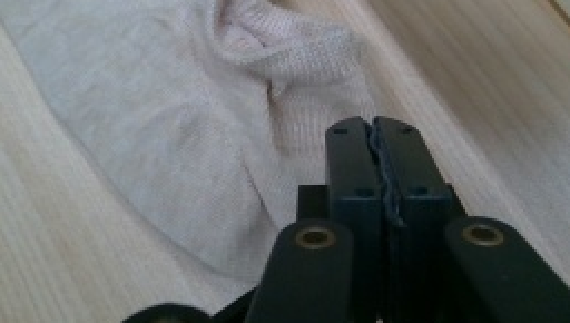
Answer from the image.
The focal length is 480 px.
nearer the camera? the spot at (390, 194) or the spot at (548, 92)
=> The spot at (390, 194).
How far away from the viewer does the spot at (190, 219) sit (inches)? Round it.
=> ~5 inches.
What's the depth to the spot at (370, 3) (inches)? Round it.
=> ~5 inches.
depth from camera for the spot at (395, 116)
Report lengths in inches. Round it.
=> ~5 inches.
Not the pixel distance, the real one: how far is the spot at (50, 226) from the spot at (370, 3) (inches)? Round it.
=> ~4 inches.
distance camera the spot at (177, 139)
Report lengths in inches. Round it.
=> ~6 inches.
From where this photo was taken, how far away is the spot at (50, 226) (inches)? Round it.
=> ~6 inches.
